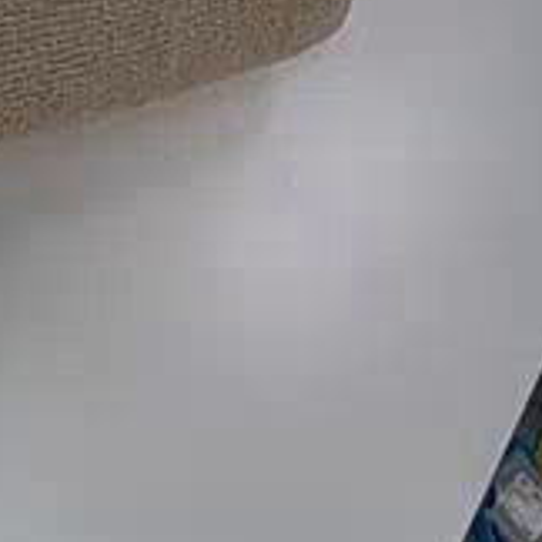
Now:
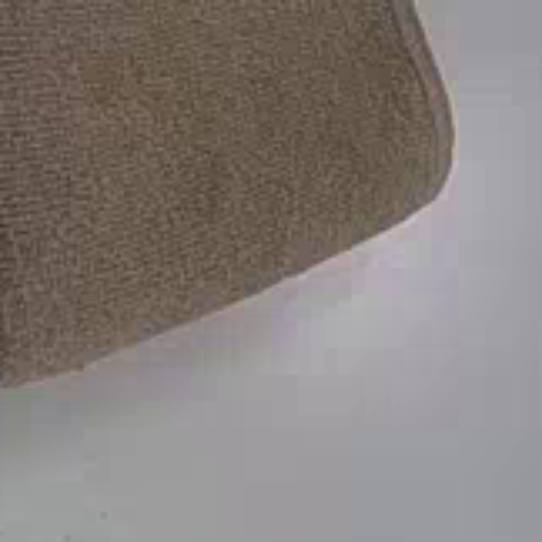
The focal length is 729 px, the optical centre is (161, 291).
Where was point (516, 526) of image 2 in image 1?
[419, 378]
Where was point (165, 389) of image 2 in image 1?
[38, 152]
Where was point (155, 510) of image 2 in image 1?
[21, 284]
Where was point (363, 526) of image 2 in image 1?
[256, 348]
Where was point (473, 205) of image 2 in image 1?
[392, 32]
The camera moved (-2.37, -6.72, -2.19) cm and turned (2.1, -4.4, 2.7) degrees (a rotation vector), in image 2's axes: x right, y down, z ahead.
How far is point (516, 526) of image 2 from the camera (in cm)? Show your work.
Same point in image 1: (419, 378)
Lens distortion: small
Corrected for the turn = (419, 378) rotated by (-2.1, 4.4, -2.7) degrees = (490, 394)
Parallax in y = 394 - 526 = -132 px
Pixels from centre = 394 - 291 = 103 px
Depth = (focal length * move down - pixels from centre * move ahead) / parallax = (729 * (-6.72) - 103 * (-2.19)) / (-132) = (-4898.88 - (-225.57)) / (-132) = -4673.31 / (-132) = 35.4 cm
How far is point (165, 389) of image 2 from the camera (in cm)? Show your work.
Same point in image 1: (38, 152)
Lens distortion: small
Corrected for the turn = (38, 152) rotated by (-2.1, 4.4, -2.7) degrees = (90, 185)
Parallax in y = 185 - 389 = -204 px
Pixels from centre = 185 - 291 = -106 px
Depth = (focal length * move down - pixels from centre * move ahead) / parallax = (729 * (-6.72) - (-106) * (-2.19)) / (-204) = (-4898.88 - 232.14) / (-204) = -5131.02 / (-204) = 25.2 cm
